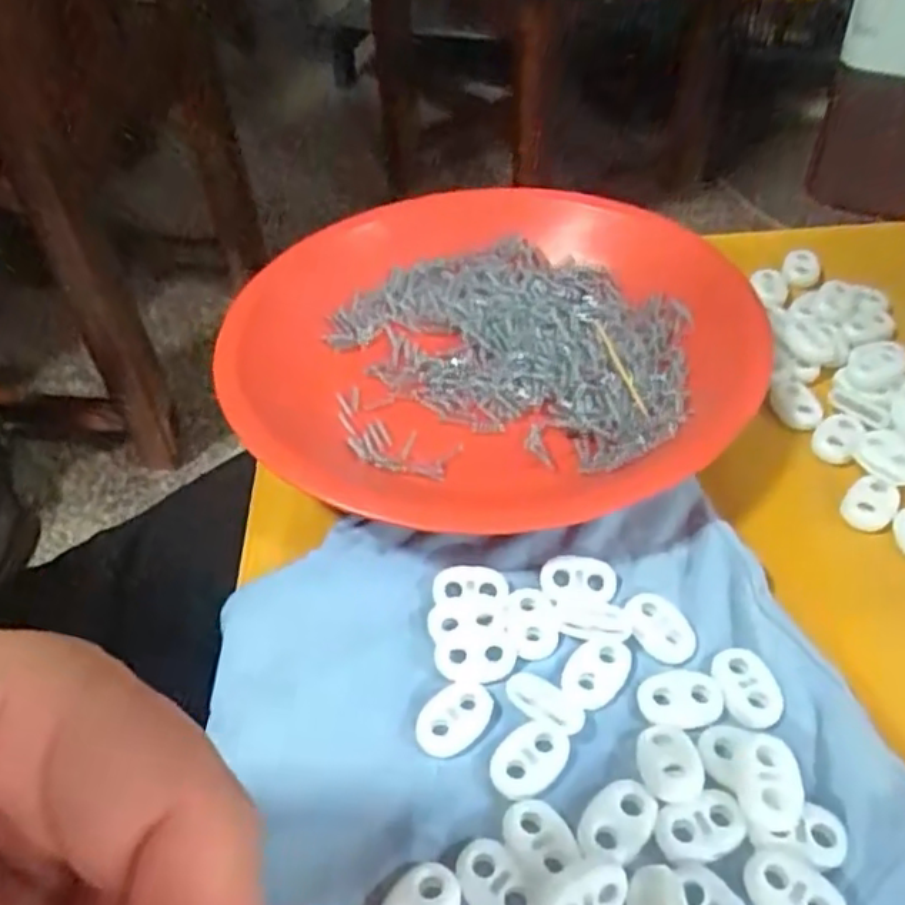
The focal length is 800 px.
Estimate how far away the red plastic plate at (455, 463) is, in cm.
31.4
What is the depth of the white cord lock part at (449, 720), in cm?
21.4
